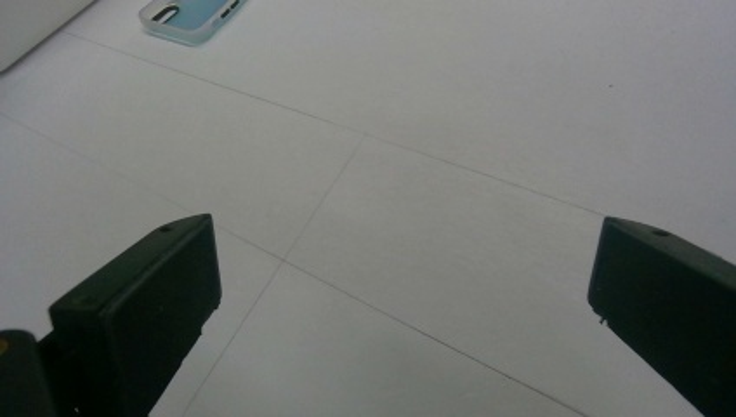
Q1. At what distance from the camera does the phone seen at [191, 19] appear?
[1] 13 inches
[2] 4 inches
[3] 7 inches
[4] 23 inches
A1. [1] 13 inches

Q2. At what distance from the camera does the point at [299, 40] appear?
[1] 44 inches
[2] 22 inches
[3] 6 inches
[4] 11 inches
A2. [4] 11 inches

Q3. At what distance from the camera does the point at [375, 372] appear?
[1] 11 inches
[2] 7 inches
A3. [2] 7 inches

